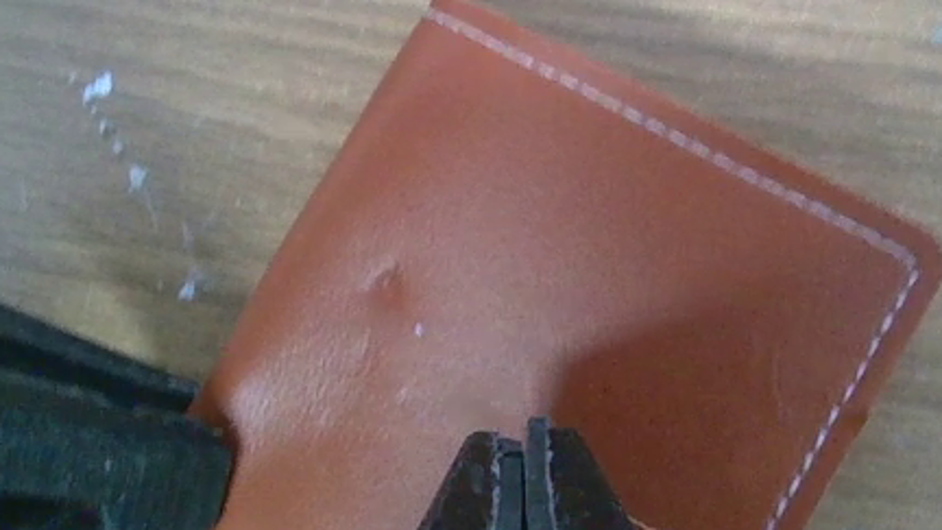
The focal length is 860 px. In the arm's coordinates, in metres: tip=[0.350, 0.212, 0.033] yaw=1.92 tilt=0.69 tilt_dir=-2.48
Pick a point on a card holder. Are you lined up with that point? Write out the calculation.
Card holder: at (537, 227)
Where the gripper would land if lowered vertically: (566, 456)
Offset right in the picture ≈ 0.001 m
Offset up in the picture ≈ 0.029 m
Picture right, in the arm's axes = (cos(yaw), sin(yaw)) = (cos(1.92), sin(1.92)) = (-0.342, 0.940)
Picture up, in the arm's axes = (-sin(yaw), cos(yaw)) = (-0.940, -0.342)
Move = offset right · picture right + offset up · picture up = 0.001 · (-0.342, 0.940) + 0.029 · (-0.940, -0.342) = (-0.028, -0.009) m
New position = tip + move = (0.350, 0.212) + (-0.028, -0.009) = (0.322, 0.203) m
Distance to move = √((-0.028)² + (-0.009)²) = 0.029 m
Lined up (within 0.02 m)? 0.029 ≥ 0.02, so no
